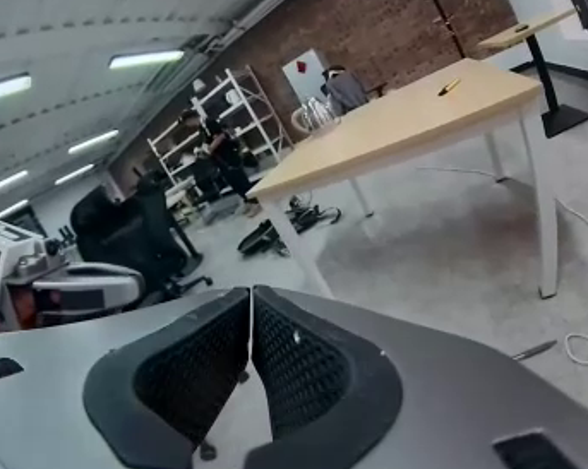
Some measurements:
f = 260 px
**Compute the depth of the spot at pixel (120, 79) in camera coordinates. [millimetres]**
I'd estimate 2985 millimetres.

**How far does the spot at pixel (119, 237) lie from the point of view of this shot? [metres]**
Approximately 0.948 metres.

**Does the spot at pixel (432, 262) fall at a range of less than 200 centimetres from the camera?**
yes

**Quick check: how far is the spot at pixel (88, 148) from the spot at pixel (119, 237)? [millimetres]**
4871 millimetres or so.

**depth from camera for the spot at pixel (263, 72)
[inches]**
140.7 inches, roughly.

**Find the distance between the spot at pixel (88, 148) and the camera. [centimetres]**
It's 402.2 centimetres away.

